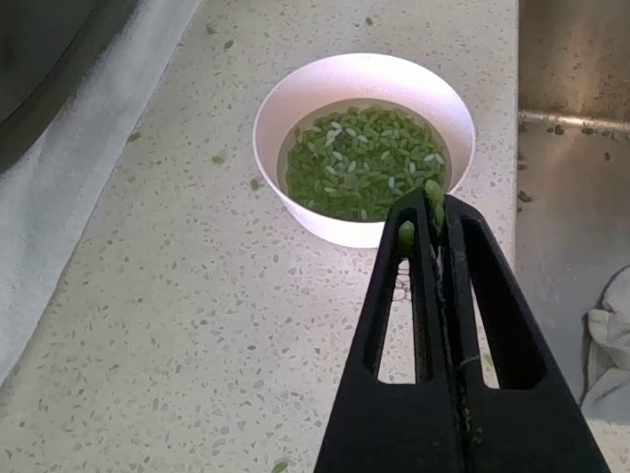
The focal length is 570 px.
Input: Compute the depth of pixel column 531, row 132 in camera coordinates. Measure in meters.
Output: 0.584 meters
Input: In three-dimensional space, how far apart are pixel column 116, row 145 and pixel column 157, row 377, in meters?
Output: 0.158 meters
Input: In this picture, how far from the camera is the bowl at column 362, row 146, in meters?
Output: 0.322 meters
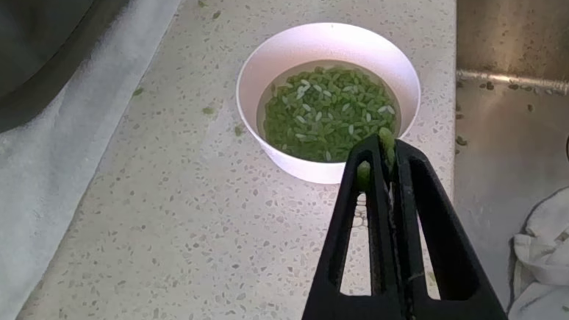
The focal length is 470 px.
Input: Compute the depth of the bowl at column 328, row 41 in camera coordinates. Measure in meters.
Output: 0.320 meters
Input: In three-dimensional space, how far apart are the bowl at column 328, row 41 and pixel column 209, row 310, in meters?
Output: 0.193 meters
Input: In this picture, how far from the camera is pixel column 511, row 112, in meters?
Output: 0.562 meters
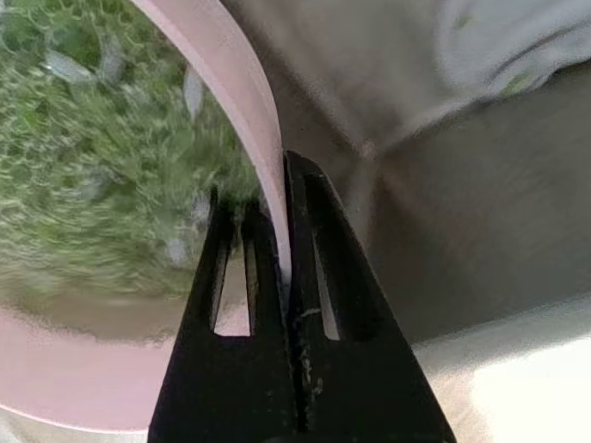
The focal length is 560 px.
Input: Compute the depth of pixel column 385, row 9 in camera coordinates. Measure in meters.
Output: 0.382 meters
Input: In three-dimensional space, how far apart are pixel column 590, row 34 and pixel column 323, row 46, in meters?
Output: 0.167 meters
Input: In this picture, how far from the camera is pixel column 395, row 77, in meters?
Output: 0.413 meters
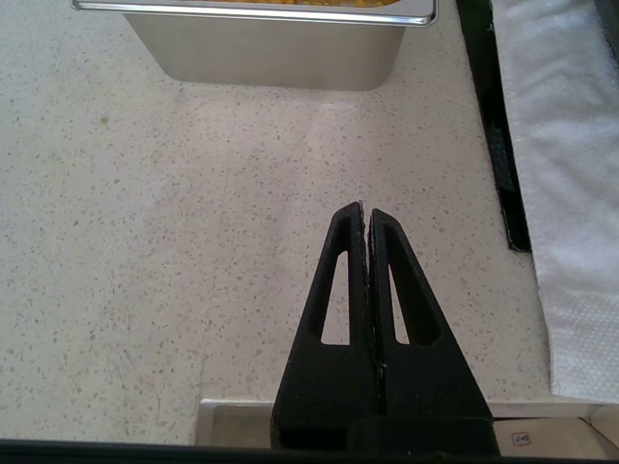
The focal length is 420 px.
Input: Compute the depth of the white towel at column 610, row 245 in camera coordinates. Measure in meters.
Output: 0.286 meters
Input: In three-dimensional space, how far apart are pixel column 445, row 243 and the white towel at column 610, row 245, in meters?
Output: 0.114 meters
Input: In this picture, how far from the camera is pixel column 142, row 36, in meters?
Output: 0.330 meters
